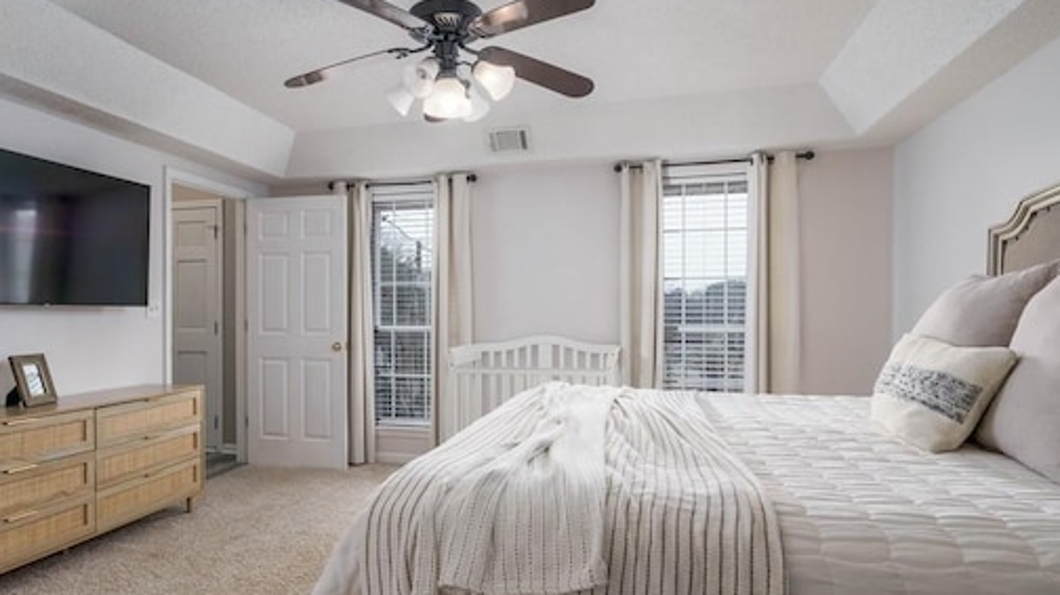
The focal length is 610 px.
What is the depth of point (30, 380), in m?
2.984
